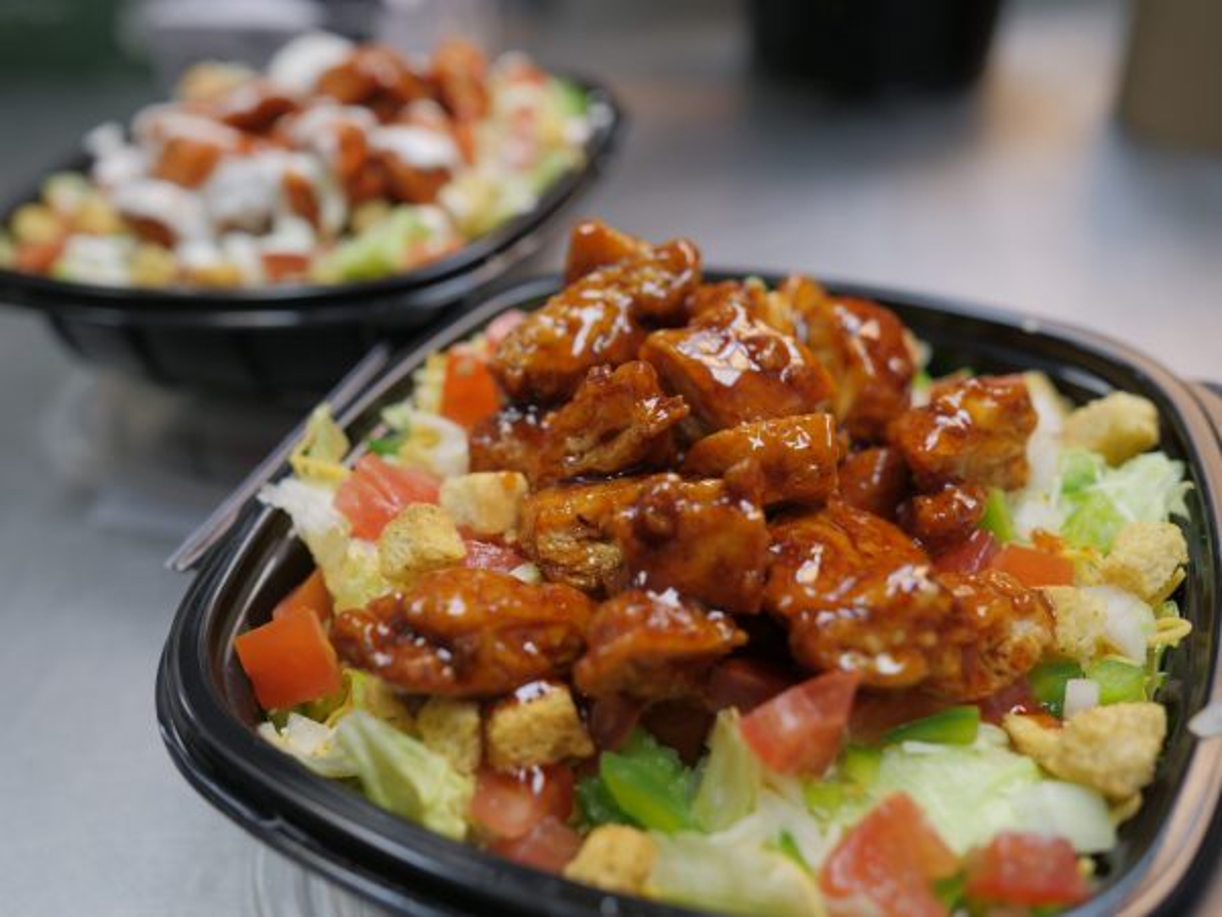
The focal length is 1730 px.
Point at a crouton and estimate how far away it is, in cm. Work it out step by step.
Pixel: (1098, 746)
Opposite edges: (1015, 744), (1161, 746)
Span in pixels = sqrt((1161 - 1015)^2 + (746 - 744)^2) = 146 px
Physical span ≈ 2.4 cm
Depth = focal length * physical span / span in pixels = 1730 * 2.4 / 146 = 28.4 cm
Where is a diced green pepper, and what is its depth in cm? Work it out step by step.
Pixel: (648, 783)
Opposite edges: (620, 752), (689, 828)
Span in pixels = sqrt((689 - 620)^2 + (828 - 752)^2) = 103 px
Physical span ≈ 1.7 cm
Depth = focal length * physical span / span in pixels = 1730 * 1.7 / 103 = 28.6 cm
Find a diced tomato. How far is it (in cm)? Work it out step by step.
Pixel: (803, 724)
Opposite edges: (760, 759), (858, 679)
Span in pixels = sqrt((858 - 760)^2 + (759 - 679)^2) = 127 px
Physical span ≈ 2.1 cm
Depth = focal length * physical span / span in pixels = 1730 * 2.1 / 127 = 28.6 cm
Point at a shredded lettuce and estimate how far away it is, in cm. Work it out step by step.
Pixel: (406, 775)
Opposite edges: (341, 722), (465, 822)
Span in pixels = sqrt((465 - 341)^2 + (822 - 722)^2) = 159 px
Physical span ≈ 2.7 cm
Depth = focal length * physical span / span in pixels = 1730 * 2.7 / 159 = 29.4 cm
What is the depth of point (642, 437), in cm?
32.1
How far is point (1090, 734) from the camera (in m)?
0.288
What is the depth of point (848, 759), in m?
0.299
